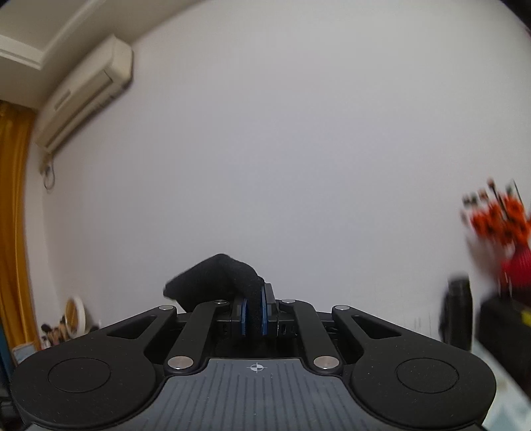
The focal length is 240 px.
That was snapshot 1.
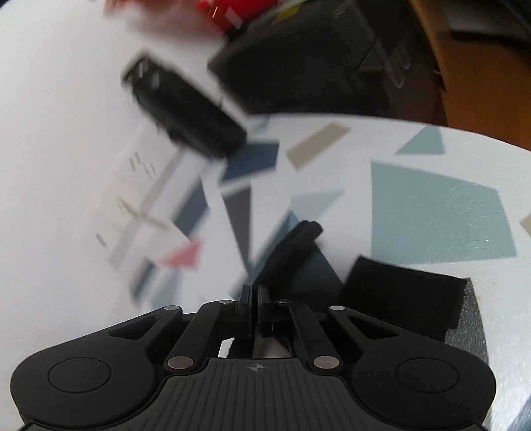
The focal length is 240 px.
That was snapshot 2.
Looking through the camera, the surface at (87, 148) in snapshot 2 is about 37.5 centimeters away.
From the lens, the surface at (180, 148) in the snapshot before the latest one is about 84.5 centimeters away.
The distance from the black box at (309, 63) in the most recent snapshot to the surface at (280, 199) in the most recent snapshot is 18.3 centimeters.
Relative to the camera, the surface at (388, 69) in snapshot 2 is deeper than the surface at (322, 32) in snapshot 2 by 5.8 centimeters.
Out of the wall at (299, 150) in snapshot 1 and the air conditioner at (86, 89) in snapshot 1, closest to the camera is the wall.
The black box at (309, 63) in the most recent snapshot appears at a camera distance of 25.9 centimeters.
